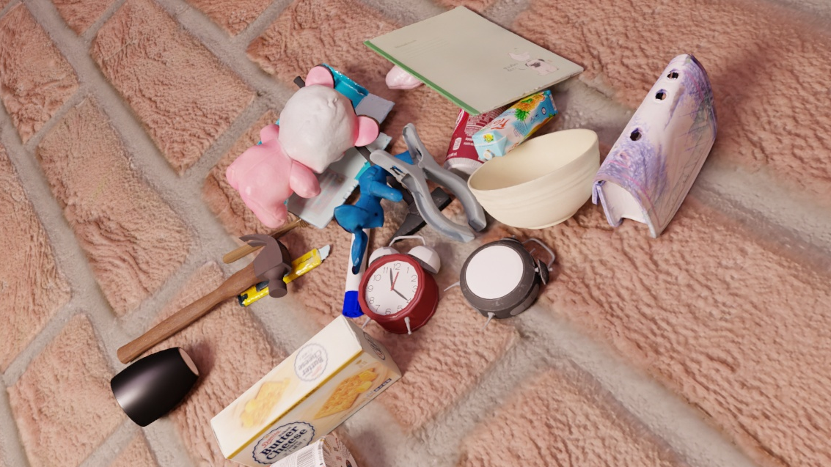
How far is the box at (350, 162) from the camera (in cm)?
100.6
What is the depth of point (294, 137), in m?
0.89
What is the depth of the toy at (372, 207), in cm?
85.6
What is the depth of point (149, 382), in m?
0.91
